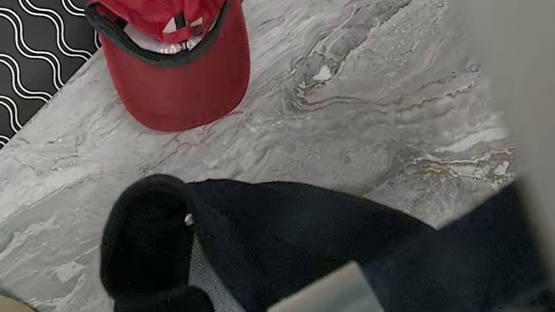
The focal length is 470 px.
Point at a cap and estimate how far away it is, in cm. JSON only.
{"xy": [169, 0], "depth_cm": 60.6}
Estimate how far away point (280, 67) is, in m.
0.565
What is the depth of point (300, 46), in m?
0.571
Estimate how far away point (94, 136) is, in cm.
60.1
